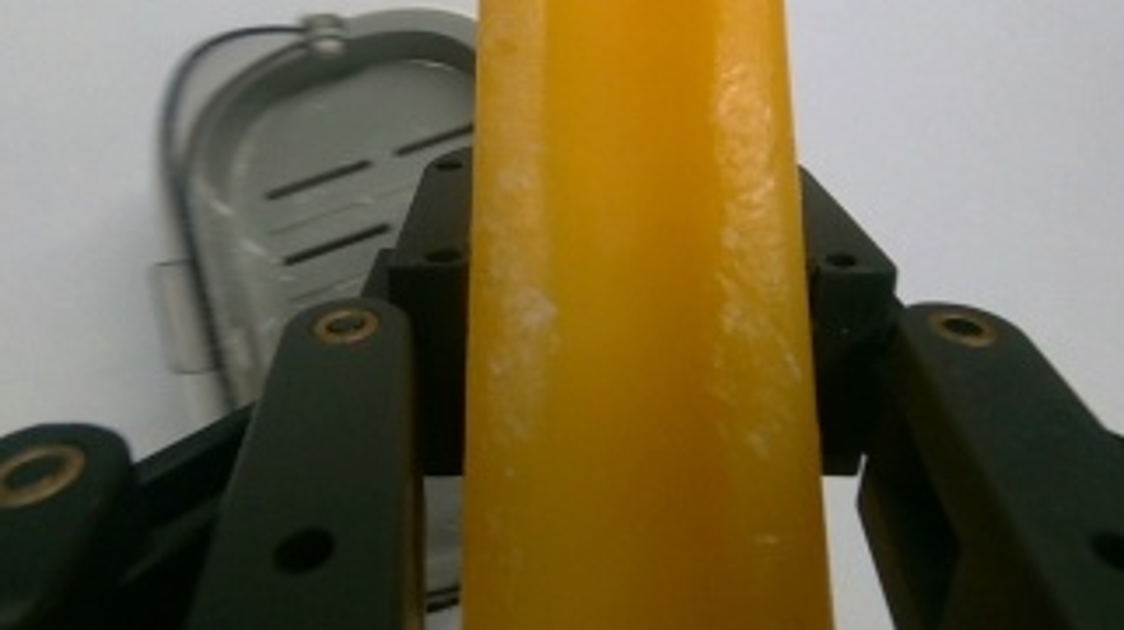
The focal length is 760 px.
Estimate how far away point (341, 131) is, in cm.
17.8
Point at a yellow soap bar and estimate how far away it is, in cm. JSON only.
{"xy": [646, 509], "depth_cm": 6.8}
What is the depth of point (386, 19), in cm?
17.3
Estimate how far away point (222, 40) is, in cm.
16.5
